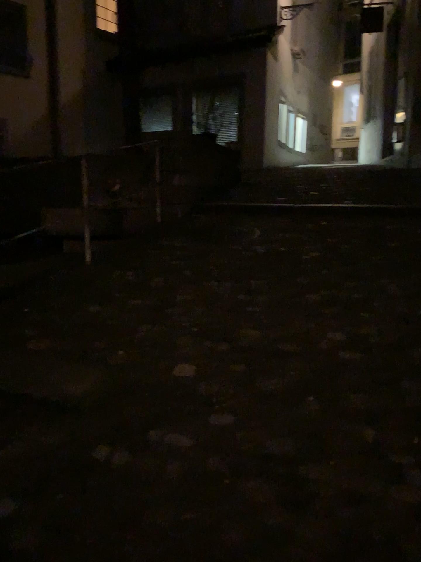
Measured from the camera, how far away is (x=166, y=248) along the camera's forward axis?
3777mm

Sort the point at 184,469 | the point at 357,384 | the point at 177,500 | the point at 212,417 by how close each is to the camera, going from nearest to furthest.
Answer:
1. the point at 177,500
2. the point at 184,469
3. the point at 212,417
4. the point at 357,384

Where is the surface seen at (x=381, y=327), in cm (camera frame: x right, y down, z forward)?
(91, 28, 247)

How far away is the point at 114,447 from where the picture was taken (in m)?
1.67

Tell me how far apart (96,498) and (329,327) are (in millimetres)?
1481

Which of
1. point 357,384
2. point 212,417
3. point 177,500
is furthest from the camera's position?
point 357,384

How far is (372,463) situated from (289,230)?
2.79 meters

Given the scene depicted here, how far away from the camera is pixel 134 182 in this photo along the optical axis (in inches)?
195

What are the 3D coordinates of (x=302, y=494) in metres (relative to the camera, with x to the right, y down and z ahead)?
(0.29, 0.69, 1.46)

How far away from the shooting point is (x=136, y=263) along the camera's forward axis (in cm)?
343

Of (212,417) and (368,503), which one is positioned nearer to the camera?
(368,503)

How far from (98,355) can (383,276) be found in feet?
6.39

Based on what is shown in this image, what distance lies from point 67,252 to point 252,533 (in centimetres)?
324

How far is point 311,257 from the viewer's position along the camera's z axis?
350cm

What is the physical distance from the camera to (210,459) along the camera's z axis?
1611 millimetres

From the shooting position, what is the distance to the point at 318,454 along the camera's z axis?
5.33 feet

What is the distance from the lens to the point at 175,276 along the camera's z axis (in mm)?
3154

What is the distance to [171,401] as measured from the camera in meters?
1.91

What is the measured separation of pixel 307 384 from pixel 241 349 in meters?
0.39

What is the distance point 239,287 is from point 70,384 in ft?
4.21

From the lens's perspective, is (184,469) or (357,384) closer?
(184,469)

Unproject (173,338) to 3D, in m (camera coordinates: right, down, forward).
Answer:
(-0.19, 0.32, 2.38)

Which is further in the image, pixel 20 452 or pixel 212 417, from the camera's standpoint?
pixel 212 417
